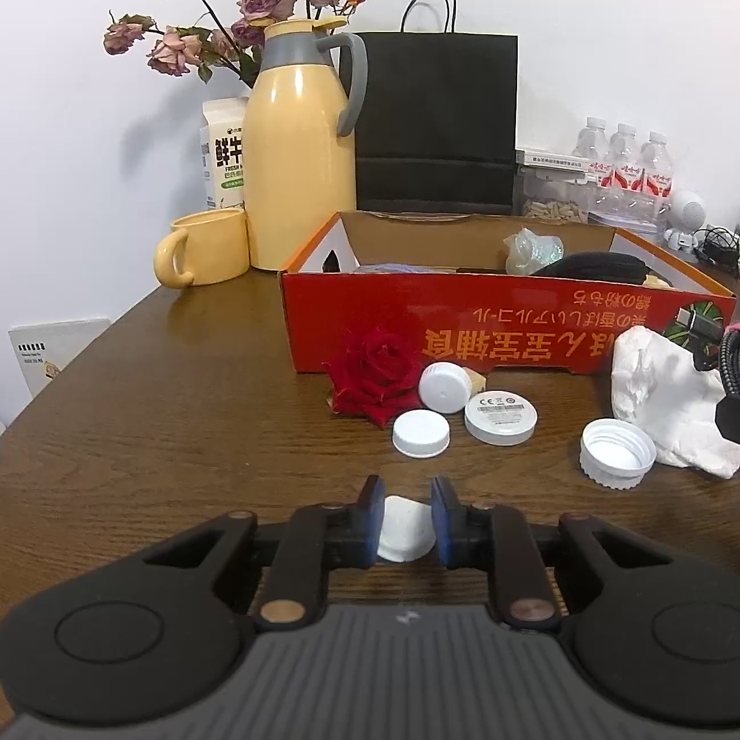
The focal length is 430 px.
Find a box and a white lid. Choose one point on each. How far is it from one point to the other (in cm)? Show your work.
Box: pixel (479, 320), depth ≈ 26.1 cm
White lid: pixel (419, 432), depth ≈ 21.9 cm
Difference across the image ≈ 7.5 cm
Depth difference = 26.1 - 21.9 = 4.2 cm
Straight-line distance = sqrt(difference across the image^2 + depth difference^2) = sqrt(7.5^2 + 4.2^2) = 8.6 cm
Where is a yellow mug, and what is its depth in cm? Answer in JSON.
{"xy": [210, 248], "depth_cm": 43.8}
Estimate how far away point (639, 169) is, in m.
0.598
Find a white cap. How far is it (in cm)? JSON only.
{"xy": [616, 452], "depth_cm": 19.9}
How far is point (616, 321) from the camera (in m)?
0.261
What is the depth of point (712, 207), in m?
0.658
